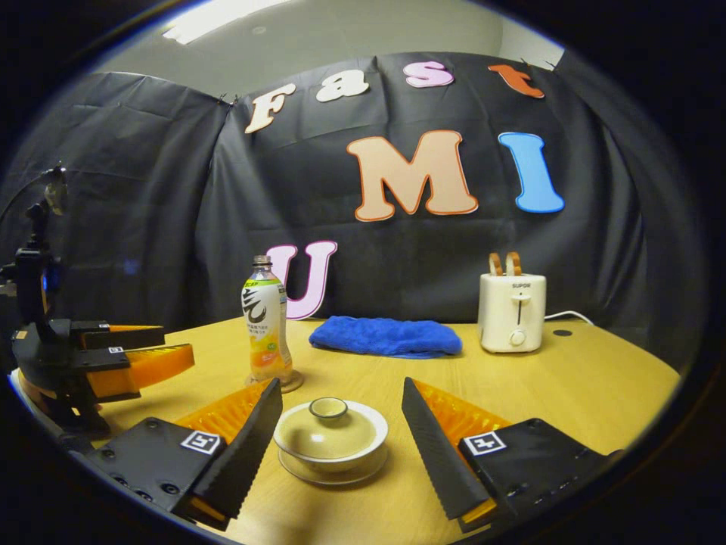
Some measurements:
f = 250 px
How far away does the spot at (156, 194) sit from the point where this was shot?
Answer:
Looks like 72.2 cm.
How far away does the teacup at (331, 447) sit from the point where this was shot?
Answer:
Looks like 11.9 cm.
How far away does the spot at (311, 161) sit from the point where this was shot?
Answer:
Looks like 79.2 cm.
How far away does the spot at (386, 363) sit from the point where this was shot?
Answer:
Looks like 41.2 cm.
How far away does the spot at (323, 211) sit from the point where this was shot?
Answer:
Looks like 78.4 cm.
